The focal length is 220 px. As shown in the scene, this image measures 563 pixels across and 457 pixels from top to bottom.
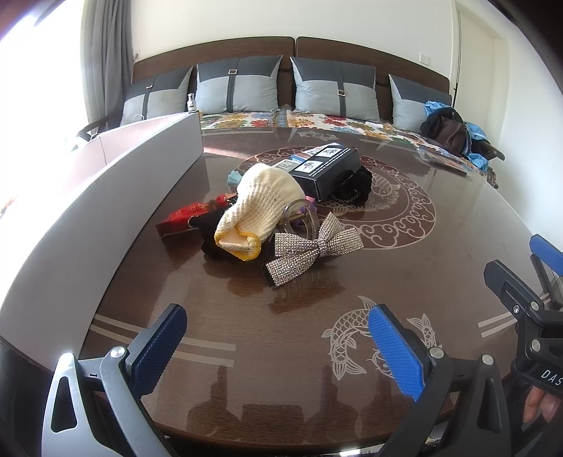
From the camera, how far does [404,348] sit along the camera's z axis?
68 mm

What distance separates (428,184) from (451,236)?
0.176m

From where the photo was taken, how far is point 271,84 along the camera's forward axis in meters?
1.057

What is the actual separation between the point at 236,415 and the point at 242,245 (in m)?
0.132

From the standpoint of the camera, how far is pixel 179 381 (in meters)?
0.126

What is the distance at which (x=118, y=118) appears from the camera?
112.6cm

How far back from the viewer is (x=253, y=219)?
0.186 metres

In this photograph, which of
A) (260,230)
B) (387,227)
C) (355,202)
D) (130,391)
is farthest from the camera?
(355,202)

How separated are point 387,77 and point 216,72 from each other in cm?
115.3

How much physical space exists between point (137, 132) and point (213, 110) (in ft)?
2.981

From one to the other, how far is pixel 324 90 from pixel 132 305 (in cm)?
136.2

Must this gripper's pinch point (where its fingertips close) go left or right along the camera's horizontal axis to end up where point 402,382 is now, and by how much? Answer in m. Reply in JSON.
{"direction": "right", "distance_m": 0.050}

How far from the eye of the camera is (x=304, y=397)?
0.123 metres

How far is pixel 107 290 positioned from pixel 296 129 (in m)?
0.608

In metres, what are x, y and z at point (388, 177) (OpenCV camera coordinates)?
(0.219, -0.129, 0.367)

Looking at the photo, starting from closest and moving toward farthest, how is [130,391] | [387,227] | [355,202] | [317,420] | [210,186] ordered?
1. [130,391]
2. [317,420]
3. [387,227]
4. [355,202]
5. [210,186]

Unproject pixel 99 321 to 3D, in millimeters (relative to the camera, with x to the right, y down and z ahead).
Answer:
(-174, 76, 150)

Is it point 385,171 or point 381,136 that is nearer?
point 385,171

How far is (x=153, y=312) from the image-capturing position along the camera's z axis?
16.6cm

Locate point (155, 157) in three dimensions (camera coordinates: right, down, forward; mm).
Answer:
(-169, -121, 253)

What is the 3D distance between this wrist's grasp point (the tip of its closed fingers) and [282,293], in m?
0.058

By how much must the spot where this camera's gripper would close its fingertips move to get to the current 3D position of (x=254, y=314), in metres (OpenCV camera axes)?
(-0.017, 0.023, 0.041)

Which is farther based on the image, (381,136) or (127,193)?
(381,136)

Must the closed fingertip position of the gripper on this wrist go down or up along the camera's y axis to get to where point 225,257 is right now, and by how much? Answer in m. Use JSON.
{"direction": "up", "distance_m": 0.021}

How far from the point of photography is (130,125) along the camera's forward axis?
36.4cm

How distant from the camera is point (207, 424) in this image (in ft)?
0.342

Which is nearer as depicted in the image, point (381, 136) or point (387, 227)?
point (387, 227)
